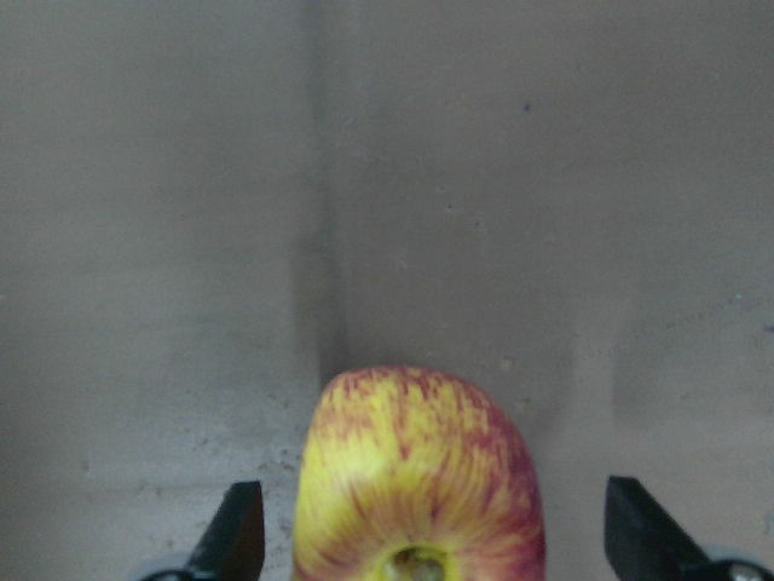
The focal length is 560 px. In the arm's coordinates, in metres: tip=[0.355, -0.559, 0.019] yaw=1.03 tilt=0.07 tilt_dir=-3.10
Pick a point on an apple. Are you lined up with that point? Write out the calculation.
Apple: pixel (417, 481)
Going straight down, the gripper lands at: (430, 477)
Error right in the picture ≈ -0.004 m
Error up in the picture ≈ 0.024 m
Picture right, in the arm's axes = (cos(yaw), sin(yaw)) = (cos(1.03), sin(1.03)) = (0.515, 0.857)
Picture up, in the arm's axes = (-sin(yaw), cos(yaw)) = (-0.857, 0.515)
Move = error right · picture right + error up · picture up = -0.004 · (0.515, 0.857) + 0.024 · (-0.857, 0.515) = (-0.023, 0.009) m
New position = tip + move = (0.355, -0.559) + (-0.023, 0.009) = (0.332, -0.550) m
Distance to move = √((-0.023)² + 0.009²) = 0.025 m
Lined up (within 0.02 m)? 0.025 ≥ 0.02, so no
